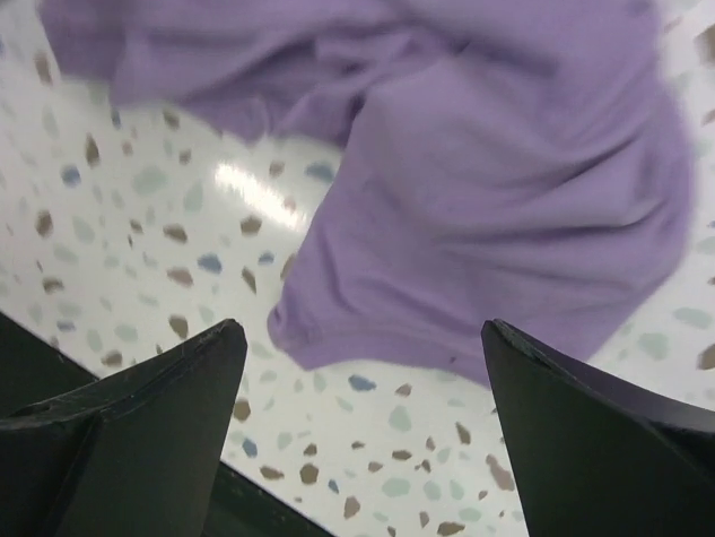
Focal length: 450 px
Let me know the depth of point (502, 295). Tell me briefly.
=> The camera sees point (502, 295) at a depth of 0.252m.
Distance, the cloth at (504, 200) to point (411, 393)? Tell me briefly.
=> The real-world distance between the cloth at (504, 200) and point (411, 393) is approximately 0.163m.
Estimate the distance that separates point (463, 459) and point (130, 225). Tell me briefly.
=> The Euclidean distance from point (463, 459) to point (130, 225) measures 0.287m.
what depth is the cloth at (504, 200) at
Tell me briefly.
=> Seen from the camera, the cloth at (504, 200) lies at a depth of 0.190m.
What's the range from the camera to point (463, 459)? Tell me briefly.
=> From where the picture was taken, point (463, 459) is about 0.305m away.
please estimate depth for point (130, 225)
Tell me briefly.
=> The z-distance from the camera to point (130, 225) is 0.318m.
